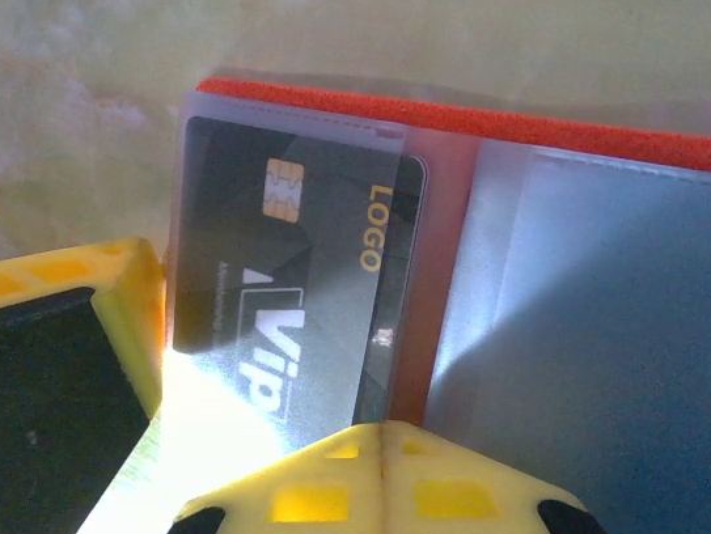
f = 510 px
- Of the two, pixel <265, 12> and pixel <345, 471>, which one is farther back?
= pixel <265, 12>
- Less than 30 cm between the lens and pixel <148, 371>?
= Yes
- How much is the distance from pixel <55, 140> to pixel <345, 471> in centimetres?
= 13.3
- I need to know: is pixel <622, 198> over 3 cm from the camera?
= Yes
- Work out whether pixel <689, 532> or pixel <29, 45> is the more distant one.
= pixel <29, 45>
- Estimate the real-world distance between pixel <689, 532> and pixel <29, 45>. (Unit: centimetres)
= 19.4
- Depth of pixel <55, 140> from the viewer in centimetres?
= 14.9
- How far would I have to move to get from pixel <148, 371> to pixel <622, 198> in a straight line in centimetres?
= 9.6
